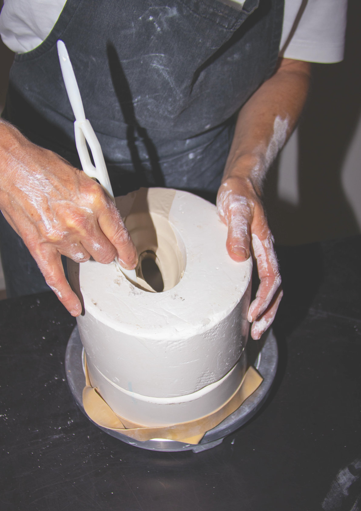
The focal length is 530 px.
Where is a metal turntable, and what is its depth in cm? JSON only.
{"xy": [212, 437], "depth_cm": 60.4}
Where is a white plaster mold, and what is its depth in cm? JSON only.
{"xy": [168, 323], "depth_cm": 52.7}
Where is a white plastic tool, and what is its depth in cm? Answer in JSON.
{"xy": [88, 137], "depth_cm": 51.5}
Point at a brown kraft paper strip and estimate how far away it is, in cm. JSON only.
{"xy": [167, 432], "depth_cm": 59.3}
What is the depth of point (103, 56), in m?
0.616
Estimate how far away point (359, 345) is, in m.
0.730
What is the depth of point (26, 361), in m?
0.709
